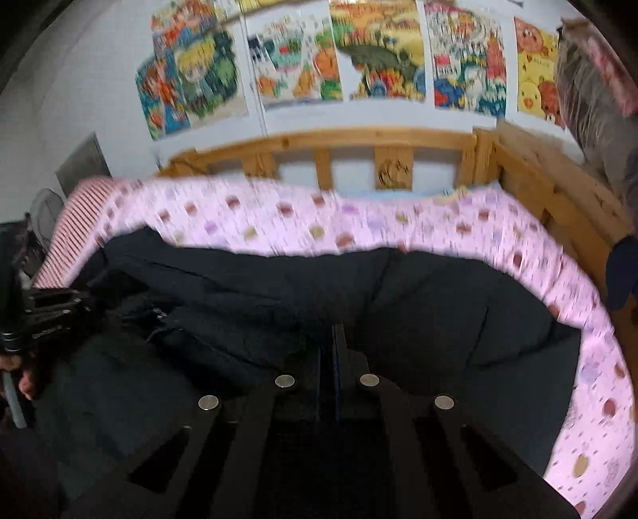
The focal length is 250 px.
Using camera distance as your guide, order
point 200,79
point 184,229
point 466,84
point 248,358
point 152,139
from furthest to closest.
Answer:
point 152,139
point 200,79
point 466,84
point 184,229
point 248,358

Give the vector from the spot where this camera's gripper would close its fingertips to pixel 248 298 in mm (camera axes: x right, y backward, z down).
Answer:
(-49, -27, -18)

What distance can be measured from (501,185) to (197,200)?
748mm

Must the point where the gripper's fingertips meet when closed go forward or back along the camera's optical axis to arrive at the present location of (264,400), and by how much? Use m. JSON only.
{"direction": "back", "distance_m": 0.062}

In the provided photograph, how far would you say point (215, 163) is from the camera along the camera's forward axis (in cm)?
78.7

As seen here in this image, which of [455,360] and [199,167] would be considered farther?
[199,167]

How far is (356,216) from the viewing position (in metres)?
0.282

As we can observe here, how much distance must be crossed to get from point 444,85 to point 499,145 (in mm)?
240

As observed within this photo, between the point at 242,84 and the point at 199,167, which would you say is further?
the point at 199,167

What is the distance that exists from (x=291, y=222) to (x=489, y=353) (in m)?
0.244

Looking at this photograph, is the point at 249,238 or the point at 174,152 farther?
the point at 174,152

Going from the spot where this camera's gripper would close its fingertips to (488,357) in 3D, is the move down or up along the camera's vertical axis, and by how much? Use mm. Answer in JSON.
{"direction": "down", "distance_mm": 20}

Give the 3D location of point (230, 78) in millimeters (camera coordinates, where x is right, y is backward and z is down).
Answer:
(-298, -589, -634)

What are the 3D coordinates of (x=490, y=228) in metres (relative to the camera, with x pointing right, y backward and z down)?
(0.200, -0.237, -0.049)

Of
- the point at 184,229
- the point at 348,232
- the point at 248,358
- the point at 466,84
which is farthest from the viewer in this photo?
the point at 466,84

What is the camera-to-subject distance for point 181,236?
1.003 ft

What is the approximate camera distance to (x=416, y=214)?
29.0 cm

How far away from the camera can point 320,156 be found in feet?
2.336

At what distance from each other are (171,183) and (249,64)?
0.550m

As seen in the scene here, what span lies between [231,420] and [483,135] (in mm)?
805

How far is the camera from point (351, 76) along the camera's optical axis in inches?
21.81

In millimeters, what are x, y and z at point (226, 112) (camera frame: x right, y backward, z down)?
(-327, -681, -546)

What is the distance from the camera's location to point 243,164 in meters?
0.764

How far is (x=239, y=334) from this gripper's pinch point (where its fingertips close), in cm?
4.9

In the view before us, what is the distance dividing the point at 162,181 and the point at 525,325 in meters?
0.510

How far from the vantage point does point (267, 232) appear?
28.6cm

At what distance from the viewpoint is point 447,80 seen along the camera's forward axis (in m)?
0.489
